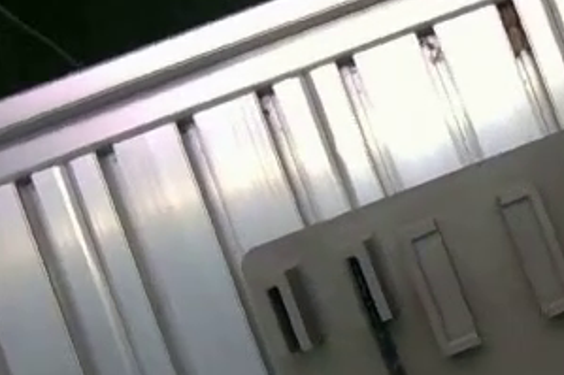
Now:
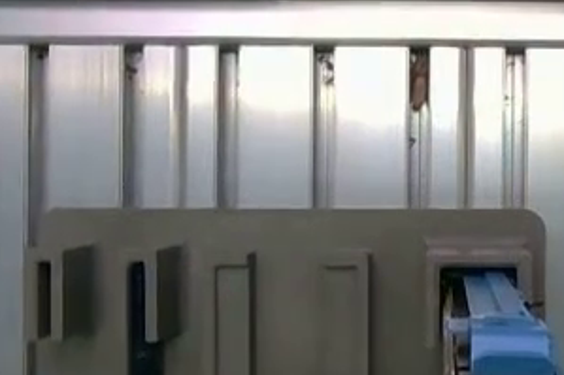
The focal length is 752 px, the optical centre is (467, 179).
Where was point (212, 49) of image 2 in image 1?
[331, 67]
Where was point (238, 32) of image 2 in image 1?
[348, 45]
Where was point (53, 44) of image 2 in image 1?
[196, 112]
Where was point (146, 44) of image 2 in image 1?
[273, 83]
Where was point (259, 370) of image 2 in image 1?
[476, 317]
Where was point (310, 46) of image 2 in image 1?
[412, 33]
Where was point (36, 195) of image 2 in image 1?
[228, 245]
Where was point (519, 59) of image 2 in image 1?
out of view
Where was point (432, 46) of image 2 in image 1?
out of view
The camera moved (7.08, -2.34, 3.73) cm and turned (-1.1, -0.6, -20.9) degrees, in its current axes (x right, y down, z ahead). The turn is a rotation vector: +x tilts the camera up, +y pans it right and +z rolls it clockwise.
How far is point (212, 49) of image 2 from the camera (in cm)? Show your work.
Match in image 1: (331, 67)
Lens distortion: small
Corrected for the turn = (331, 67) rotated by (1.1, 0.6, 20.9) degrees = (390, 13)
Disparity in x = 390 - 212 = 178 px
Pixels from centre = 390 - 467 = -77 px
Depth = (focal length · move right - pixels from centre · move ahead) / disparity = (752 · 7.08 - (-77) · 3.73) / 178 = (5324.16 - (-287.21)) / 178 = 5611.37 / 178 = 31.5 cm
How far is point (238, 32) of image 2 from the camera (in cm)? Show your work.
Match in image 1: (348, 45)
Lens distortion: small
Corrected for the turn = (348, 45) rotated by (1.1, 0.6, 20.9) degrees = (414, -2)
Disparity in x = 414 - 238 = 176 px
Pixels from centre = 414 - 467 = -53 px
Depth = (focal length · move right - pixels from centre · move ahead) / disparity = (752 · 7.08 - (-53) · 3.73) / 176 = (5324.16 - (-197.69)) / 176 = 5521.85 / 176 = 31.4 cm
